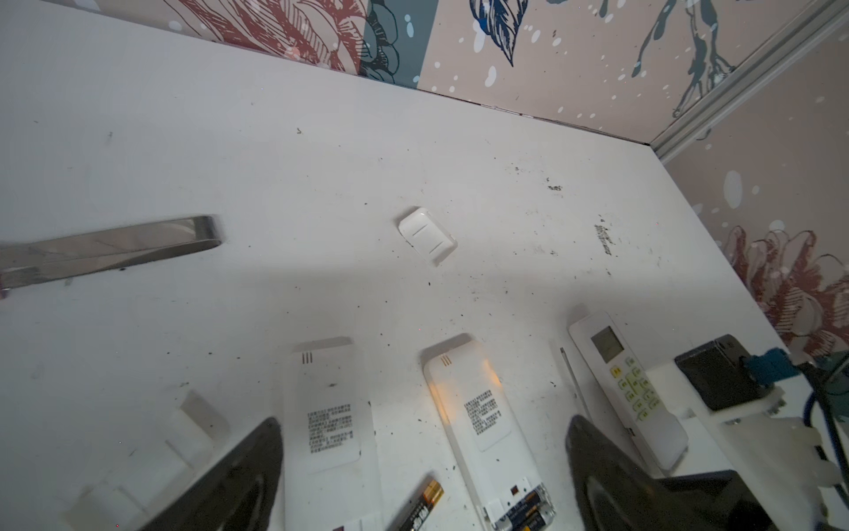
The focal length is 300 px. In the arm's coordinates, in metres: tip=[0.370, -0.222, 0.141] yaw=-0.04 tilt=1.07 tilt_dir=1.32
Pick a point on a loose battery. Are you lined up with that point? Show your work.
Loose battery: pixel (420, 505)
Where the gripper would land if lowered straight down: (356, 448)
Offset right in the picture ≈ 0.045 m
Offset up in the picture ≈ -0.028 m
Picture right, in the arm's axes = (cos(yaw), sin(yaw)) = (cos(-0.04), sin(-0.04)) = (0.999, -0.040)
Picture up, in the arm's axes = (-sin(yaw), cos(yaw)) = (0.040, 0.999)
Move = offset right × picture right + offset up × picture up = 0.045 × (0.999, -0.040) + (-0.028) × (0.040, 0.999) = (0.044, -0.030) m
Target = tip + move = (0.370, -0.222) + (0.044, -0.030) = (0.414, -0.252) m
Distance to move = √(0.044² + (-0.030)²) = 0.053 m
Lined up (within 0.02 m)? 0.053 ≥ 0.02, so no
